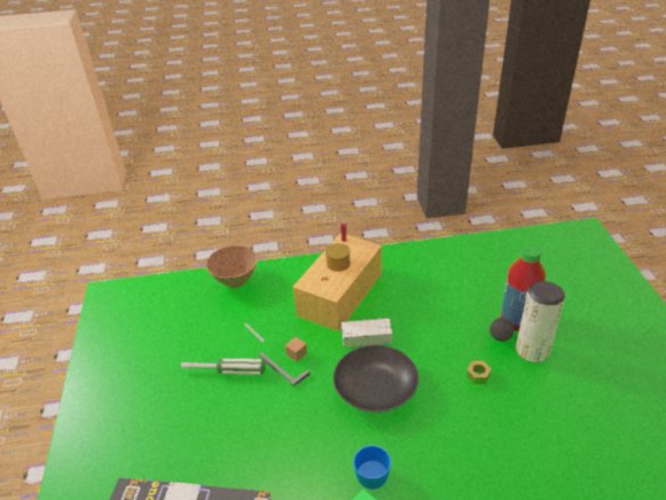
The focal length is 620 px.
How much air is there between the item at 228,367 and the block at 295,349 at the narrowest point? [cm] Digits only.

4

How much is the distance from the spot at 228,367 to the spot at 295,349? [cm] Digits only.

11

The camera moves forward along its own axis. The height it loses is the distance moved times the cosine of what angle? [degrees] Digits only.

51

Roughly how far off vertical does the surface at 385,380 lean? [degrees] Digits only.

90

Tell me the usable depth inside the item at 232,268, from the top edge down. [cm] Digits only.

5

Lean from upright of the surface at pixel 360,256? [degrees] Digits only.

90

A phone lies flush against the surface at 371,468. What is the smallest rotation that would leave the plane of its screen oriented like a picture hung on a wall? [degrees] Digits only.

89

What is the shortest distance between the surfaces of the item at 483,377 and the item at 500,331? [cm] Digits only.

6

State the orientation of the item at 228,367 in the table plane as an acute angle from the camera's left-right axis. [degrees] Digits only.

4

